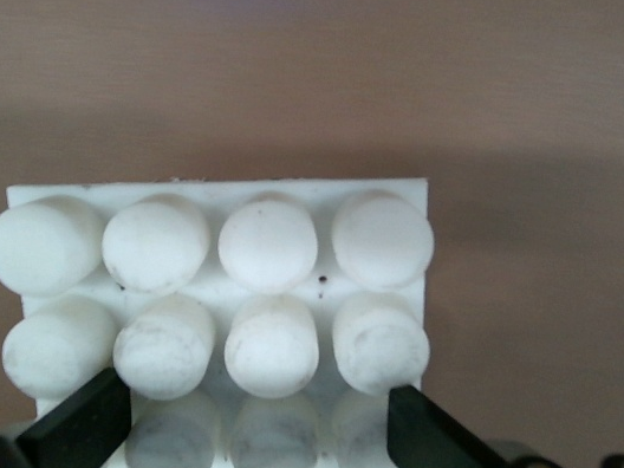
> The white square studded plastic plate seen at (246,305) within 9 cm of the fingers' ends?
Yep.
